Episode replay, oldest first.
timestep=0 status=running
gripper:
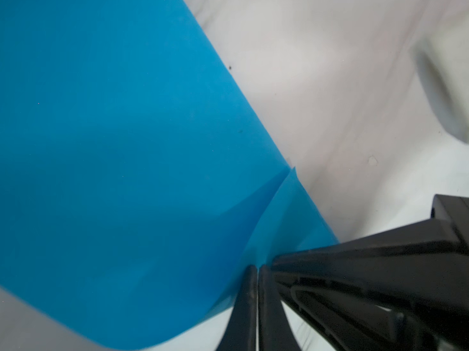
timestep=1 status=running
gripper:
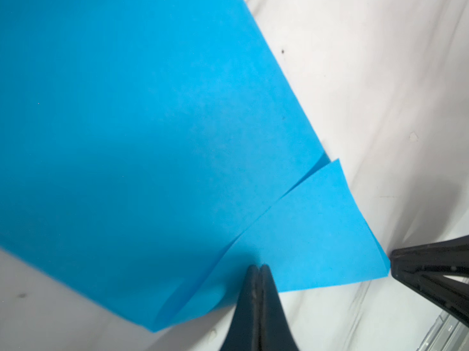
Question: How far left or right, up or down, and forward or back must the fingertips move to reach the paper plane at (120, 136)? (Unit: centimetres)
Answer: Left: 4cm, up: 6cm and forward: 0cm

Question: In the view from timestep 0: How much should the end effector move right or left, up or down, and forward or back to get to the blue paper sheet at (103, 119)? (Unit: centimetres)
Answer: Left: 5cm, up: 7cm and forward: 1cm

